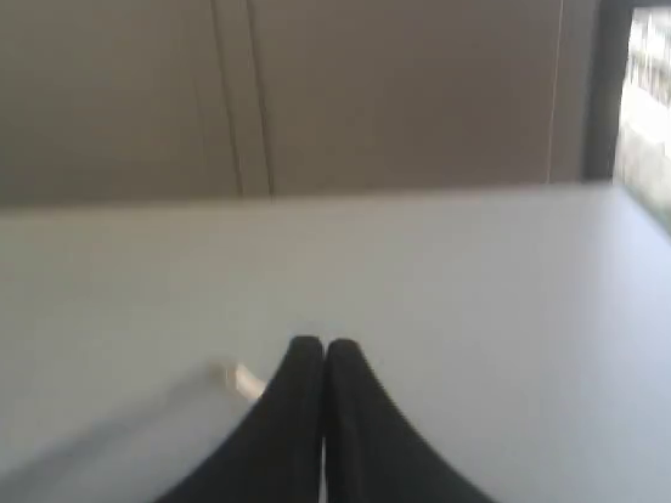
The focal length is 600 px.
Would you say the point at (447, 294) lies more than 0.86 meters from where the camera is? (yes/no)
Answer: no
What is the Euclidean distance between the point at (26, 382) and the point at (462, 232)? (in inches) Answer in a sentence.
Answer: In the real scene, the point at (26, 382) and the point at (462, 232) are separated by 12.3 inches, point to point.
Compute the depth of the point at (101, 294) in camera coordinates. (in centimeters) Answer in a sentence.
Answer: The estimated depth of the point at (101, 294) from the camera is 42.5 centimeters.
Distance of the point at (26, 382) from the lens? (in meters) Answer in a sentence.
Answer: The camera is separated from the point at (26, 382) by 0.349 meters.
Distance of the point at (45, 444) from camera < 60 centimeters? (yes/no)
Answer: yes
